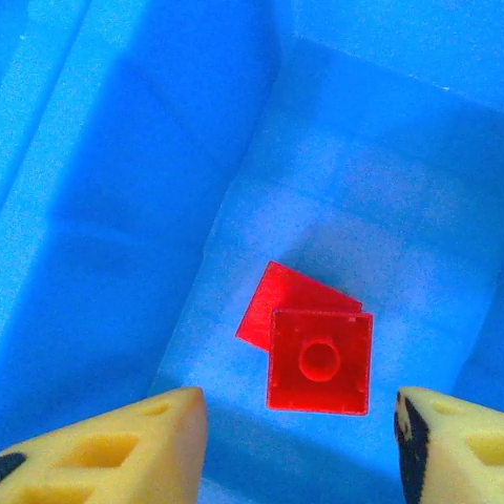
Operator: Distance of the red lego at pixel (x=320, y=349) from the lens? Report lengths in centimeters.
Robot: The depth is 13.2 cm.
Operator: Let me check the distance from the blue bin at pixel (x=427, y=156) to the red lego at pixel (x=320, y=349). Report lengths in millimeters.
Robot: Around 105 mm.
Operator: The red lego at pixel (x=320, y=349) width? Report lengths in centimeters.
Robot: It measures about 3.1 cm.
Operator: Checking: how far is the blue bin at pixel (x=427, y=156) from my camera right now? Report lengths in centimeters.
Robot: Looks like 18.5 cm.
